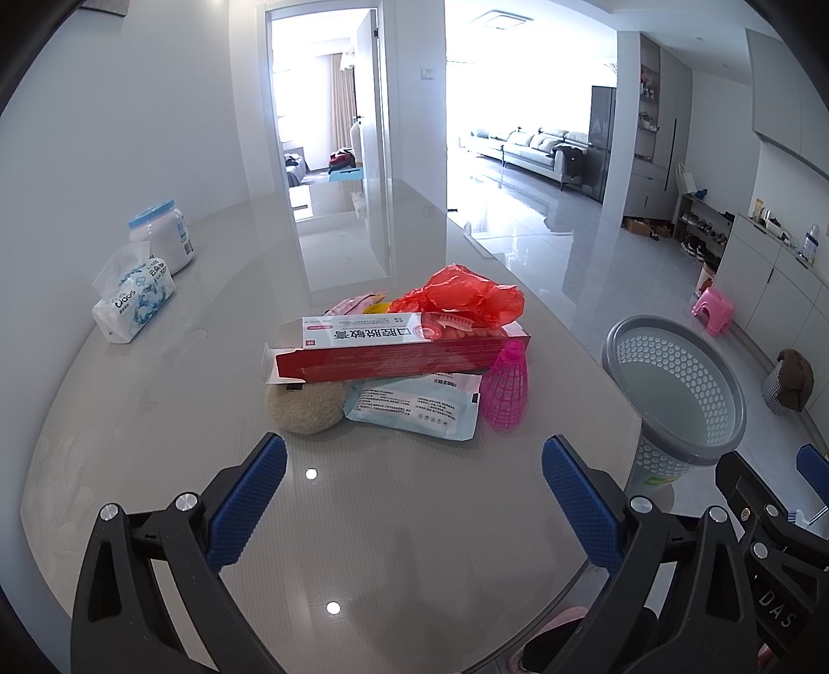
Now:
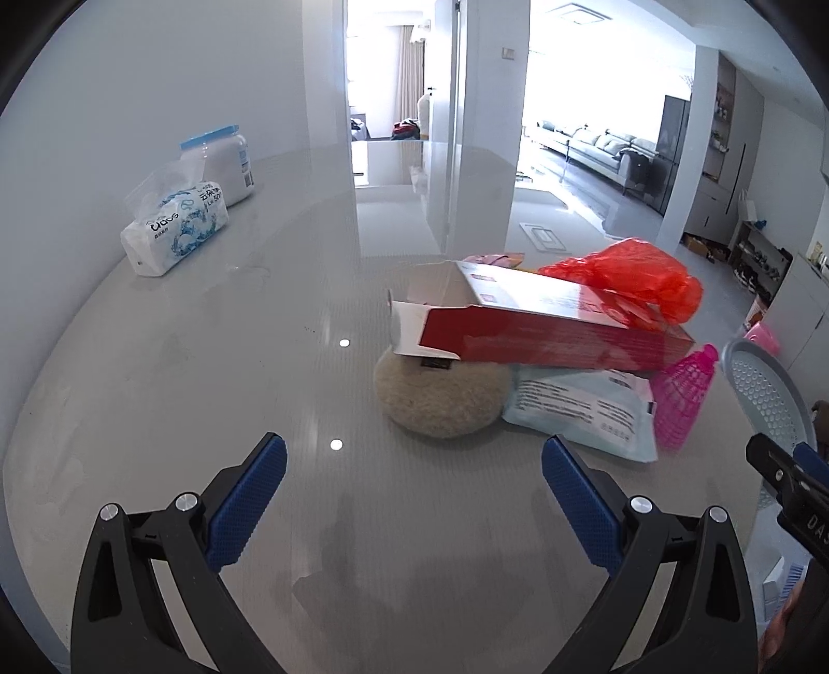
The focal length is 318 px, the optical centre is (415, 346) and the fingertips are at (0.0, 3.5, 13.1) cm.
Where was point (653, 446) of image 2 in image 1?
[472, 428]
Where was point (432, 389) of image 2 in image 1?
[292, 402]
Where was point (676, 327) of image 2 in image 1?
[500, 329]
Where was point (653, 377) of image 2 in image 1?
[487, 372]
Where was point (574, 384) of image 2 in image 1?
[399, 388]
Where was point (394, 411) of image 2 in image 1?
[276, 420]
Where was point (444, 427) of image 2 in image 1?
[303, 426]
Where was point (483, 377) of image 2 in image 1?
[321, 392]
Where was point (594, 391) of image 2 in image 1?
[415, 391]
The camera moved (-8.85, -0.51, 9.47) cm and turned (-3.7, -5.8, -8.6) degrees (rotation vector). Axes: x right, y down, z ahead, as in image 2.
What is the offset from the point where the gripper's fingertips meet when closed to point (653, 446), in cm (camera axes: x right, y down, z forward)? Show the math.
Match in image 1: (472, 428)
Lens distortion: too large to triangulate
Depth by eye: about 15.2 cm
Right of the camera: about 15.1 cm
Down from the camera: about 6.3 cm
Offset = (right, down, depth) - fingertips = (15.1, 6.3, 15.2) - (0.0, 3.5, 13.1) = (15.1, 2.8, 2.1) cm
Would the fingertips close on that exact spot? no
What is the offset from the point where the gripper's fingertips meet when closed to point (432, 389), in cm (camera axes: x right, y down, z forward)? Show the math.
Match in image 1: (292, 402)
Lens distortion: too large to triangulate
Depth by eye: about 16.1 cm
Right of the camera = (x - centre x) * depth / focal length = (432 - 415) * 16.1 / 318 = 0.9 cm
Down from the camera = (y - centre y) * depth / focal length = (389 - 346) * 16.1 / 318 = 2.2 cm
Offset = (right, down, depth) - fingertips = (0.9, 2.2, 16.1) - (0.0, 3.5, 13.1) = (0.9, -1.3, 3.0) cm
Would the fingertips close on that exact spot? no
